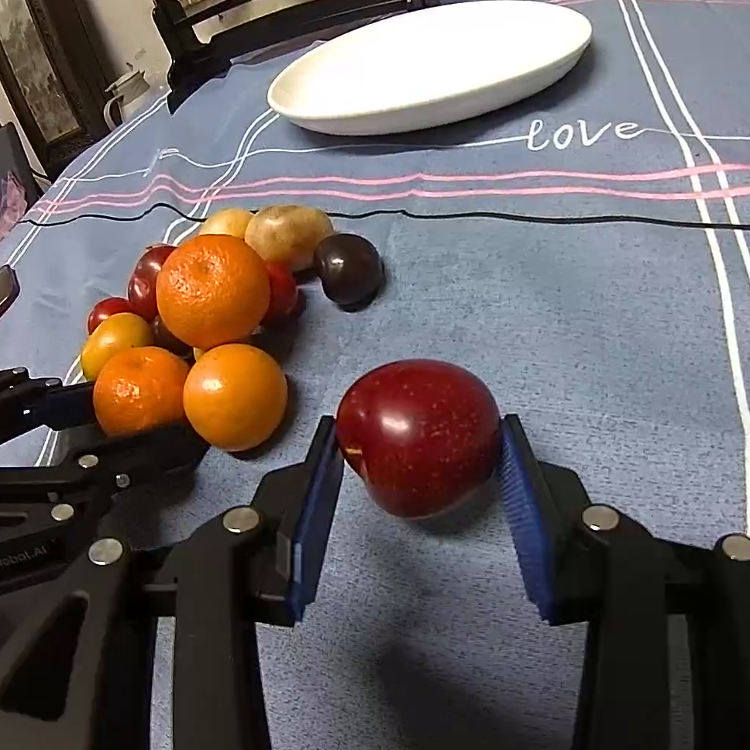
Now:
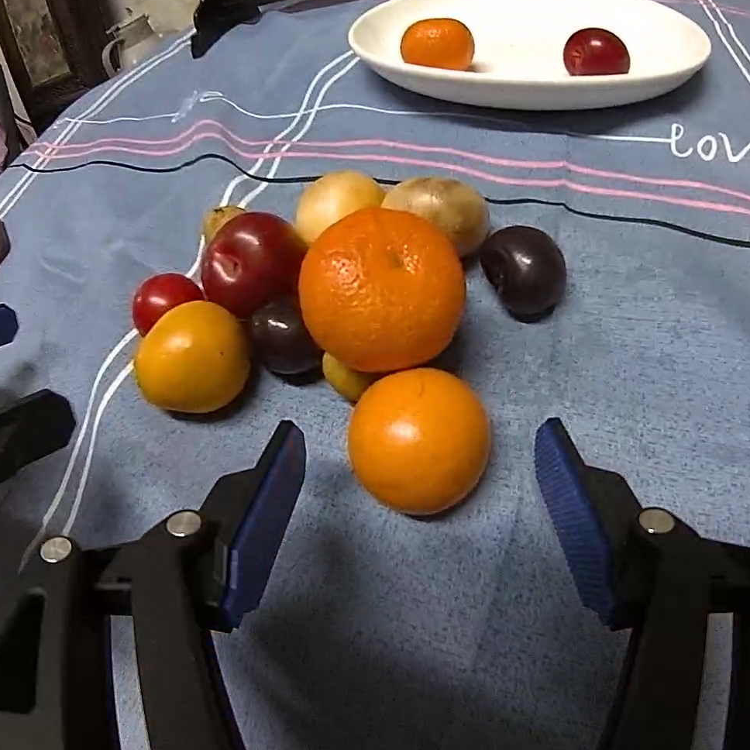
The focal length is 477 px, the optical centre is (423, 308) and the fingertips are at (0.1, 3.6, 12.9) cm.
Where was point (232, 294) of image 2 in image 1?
[143, 306]
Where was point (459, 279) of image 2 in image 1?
[259, 278]
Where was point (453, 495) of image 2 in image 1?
[243, 433]
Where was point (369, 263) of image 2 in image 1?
[186, 271]
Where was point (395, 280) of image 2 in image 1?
[201, 281]
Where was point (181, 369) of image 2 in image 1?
[105, 358]
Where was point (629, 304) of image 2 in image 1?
[435, 288]
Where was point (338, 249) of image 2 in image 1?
[171, 264]
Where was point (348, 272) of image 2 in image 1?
[173, 278]
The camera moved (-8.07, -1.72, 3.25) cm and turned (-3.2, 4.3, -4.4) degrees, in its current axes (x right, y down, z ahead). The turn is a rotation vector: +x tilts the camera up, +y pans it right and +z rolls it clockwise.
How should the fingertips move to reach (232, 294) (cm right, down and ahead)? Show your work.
In image 1: (143, 306)
Lens distortion: too large to triangulate
Depth by eye ≈ 15.4 cm
Right of the camera ≈ -6.6 cm
Down from the camera ≈ -0.5 cm
From the fingertips = (right, down, depth) - fingertips = (-6.6, -0.5, 15.4) - (0.1, 3.6, 12.9) = (-6.7, -4.1, 2.5) cm
Between the fingers? no
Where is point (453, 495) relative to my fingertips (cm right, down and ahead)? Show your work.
In image 1: (243, 433)
Lens distortion: too large to triangulate
Depth by eye ≈ 11.0 cm
Right of the camera ≈ 0.7 cm
Down from the camera ≈ 4.6 cm
From the fingertips = (right, down, depth) - fingertips = (0.7, 4.6, 11.0) - (0.1, 3.6, 12.9) = (0.6, 1.0, -1.9) cm
Between the fingers? yes
